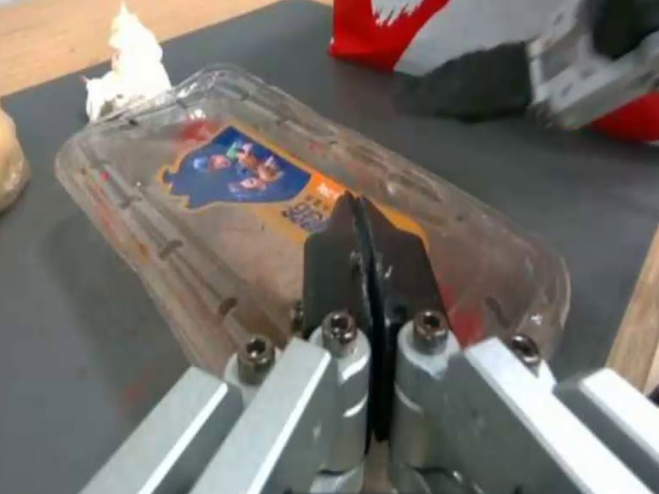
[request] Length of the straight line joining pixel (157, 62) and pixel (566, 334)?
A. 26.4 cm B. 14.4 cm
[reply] A.
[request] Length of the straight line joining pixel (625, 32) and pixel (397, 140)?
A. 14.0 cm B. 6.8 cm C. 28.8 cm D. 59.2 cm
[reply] A.
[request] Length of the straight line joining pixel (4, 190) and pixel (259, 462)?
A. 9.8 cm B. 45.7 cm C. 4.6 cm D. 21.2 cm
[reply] D.
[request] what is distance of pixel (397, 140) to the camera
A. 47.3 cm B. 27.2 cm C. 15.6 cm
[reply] B.
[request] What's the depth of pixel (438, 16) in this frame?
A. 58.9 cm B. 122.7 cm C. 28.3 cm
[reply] C.
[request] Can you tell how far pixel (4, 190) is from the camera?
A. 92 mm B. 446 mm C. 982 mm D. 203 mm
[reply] D.
